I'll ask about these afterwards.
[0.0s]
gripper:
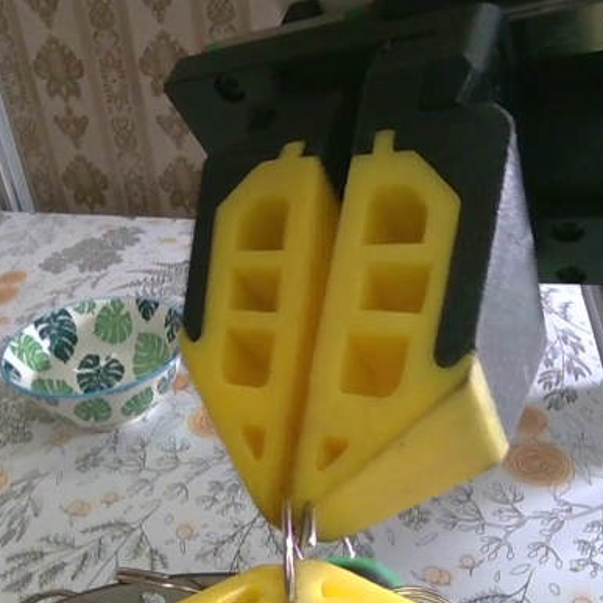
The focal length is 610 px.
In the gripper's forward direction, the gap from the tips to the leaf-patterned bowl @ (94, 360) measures 33.5 centimetres.
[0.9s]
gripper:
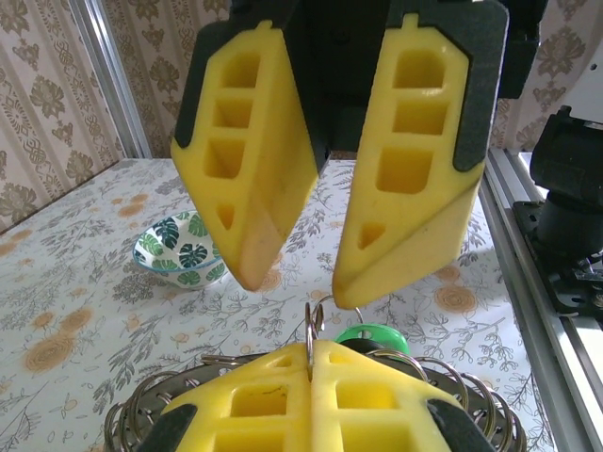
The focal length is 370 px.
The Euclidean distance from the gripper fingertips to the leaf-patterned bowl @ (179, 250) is 38.5 centimetres.
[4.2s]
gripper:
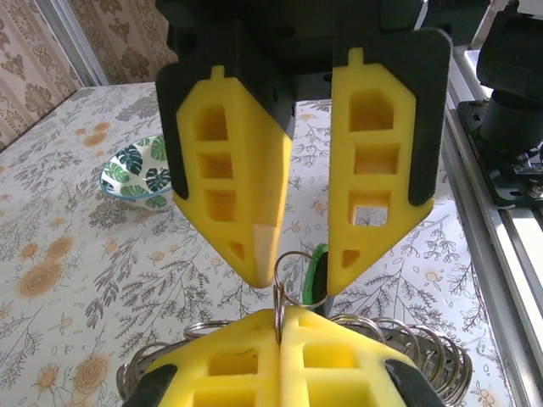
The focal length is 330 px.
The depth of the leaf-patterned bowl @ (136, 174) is 41.9 centimetres.
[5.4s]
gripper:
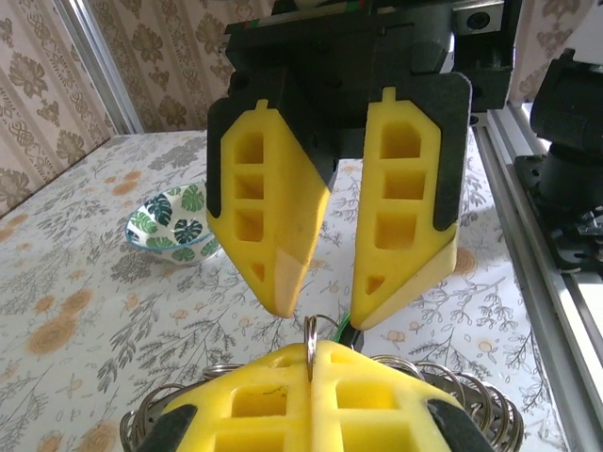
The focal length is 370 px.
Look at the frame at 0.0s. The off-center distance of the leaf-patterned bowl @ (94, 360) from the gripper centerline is 14.1 centimetres left.
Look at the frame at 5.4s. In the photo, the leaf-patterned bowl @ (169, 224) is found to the left of the gripper.
